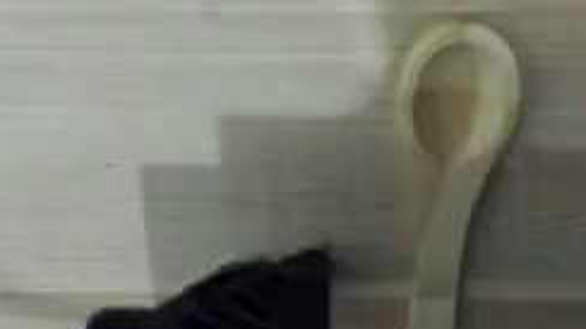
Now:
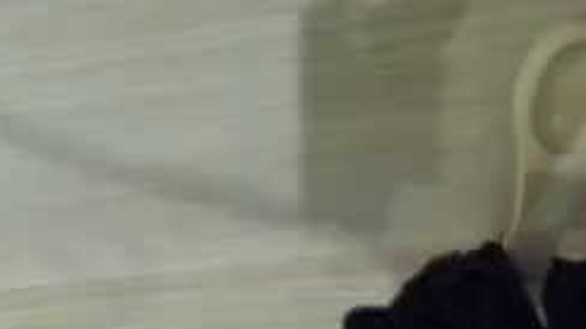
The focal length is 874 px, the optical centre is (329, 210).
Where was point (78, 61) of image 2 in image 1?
[280, 5]
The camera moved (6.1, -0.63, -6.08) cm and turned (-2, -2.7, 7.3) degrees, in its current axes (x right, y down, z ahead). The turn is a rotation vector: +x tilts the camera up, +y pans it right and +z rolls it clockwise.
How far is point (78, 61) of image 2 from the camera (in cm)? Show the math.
In image 1: (280, 5)
Lens distortion: small
With the camera's turn undone = (280, 5) rotated by (2, 2.7, -7.3) degrees = (293, -22)
Shift in x = 293 - 78 = 215 px
Pixels from centre = 293 - 329 = -36 px
Depth = (focal length * move right - pixels from centre * move ahead) / shift = (874 * 6.1 - (-36) * (-6.08)) / 215 = (5331.4 - 218.88) / 215 = 5112.52 / 215 = 23.8 cm
